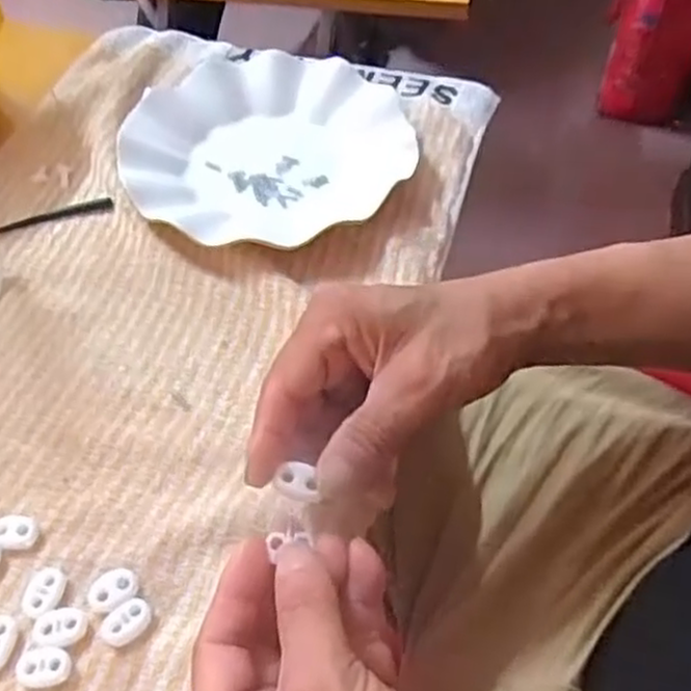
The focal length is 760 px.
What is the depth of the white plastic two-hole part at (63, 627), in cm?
32.6
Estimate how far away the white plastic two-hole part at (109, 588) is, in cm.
33.6
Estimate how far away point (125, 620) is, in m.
0.324
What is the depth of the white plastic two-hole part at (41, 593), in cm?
33.7
